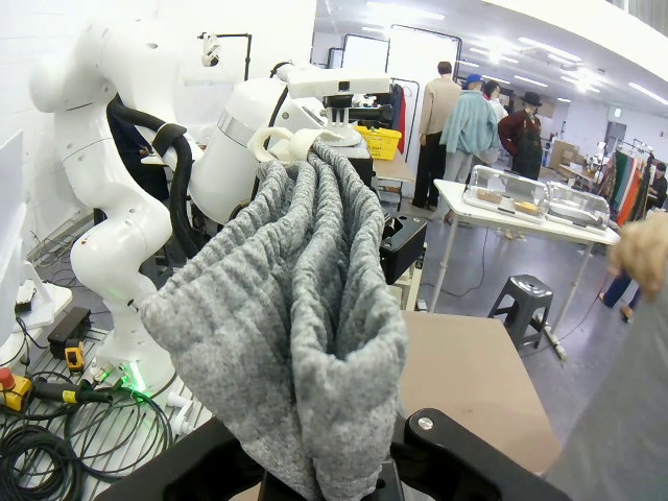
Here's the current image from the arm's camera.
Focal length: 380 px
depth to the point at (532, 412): 0.62 m
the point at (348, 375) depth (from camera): 0.06 m
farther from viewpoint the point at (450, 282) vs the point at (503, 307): the point at (450, 282)
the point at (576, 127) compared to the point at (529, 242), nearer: the point at (529, 242)
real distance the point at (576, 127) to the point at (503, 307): 4.13 m
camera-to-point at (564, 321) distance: 2.46 m
